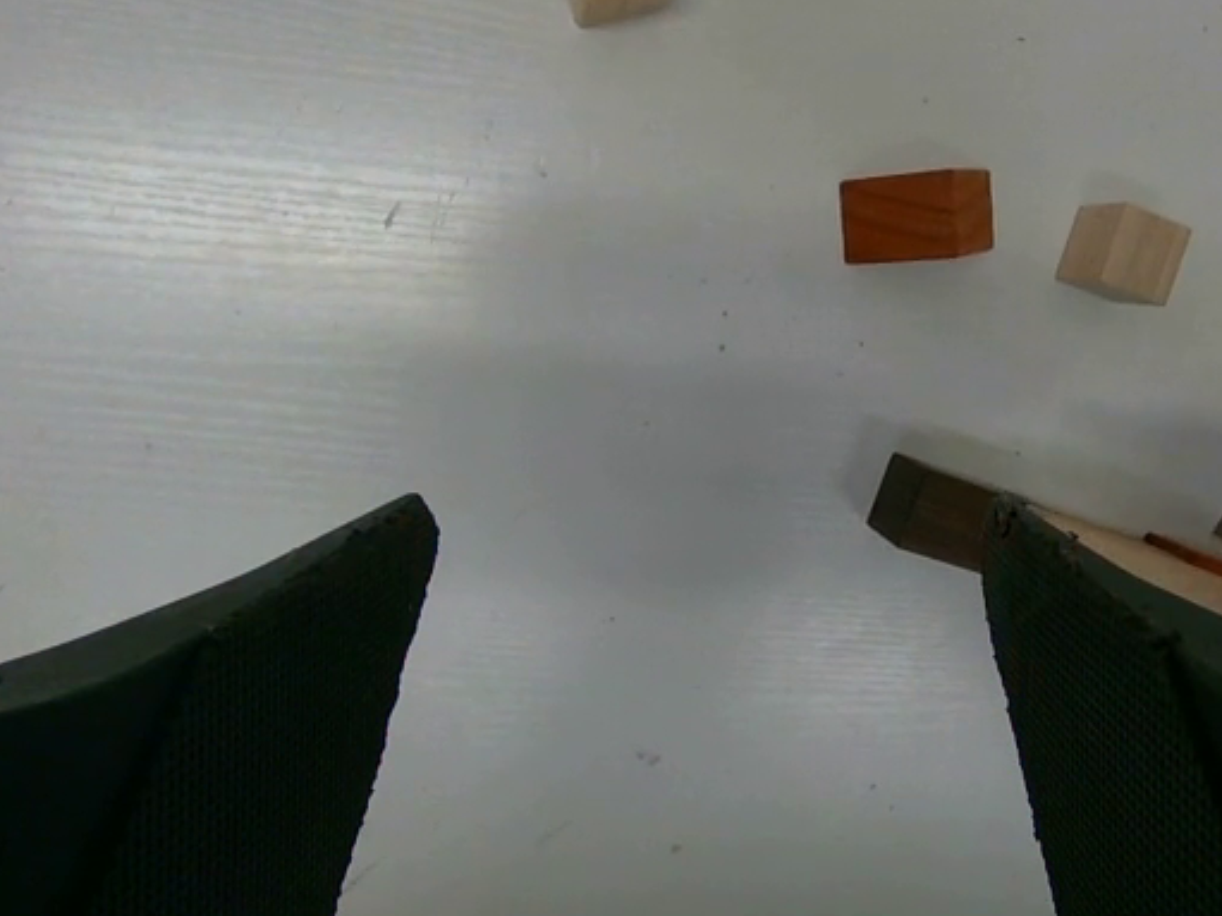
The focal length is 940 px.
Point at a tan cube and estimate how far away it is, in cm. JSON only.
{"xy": [1125, 252], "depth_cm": 33.1}
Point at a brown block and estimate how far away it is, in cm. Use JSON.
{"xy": [926, 216], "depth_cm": 31.8}
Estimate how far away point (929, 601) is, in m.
0.366
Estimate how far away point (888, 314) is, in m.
0.344
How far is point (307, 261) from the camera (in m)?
0.294
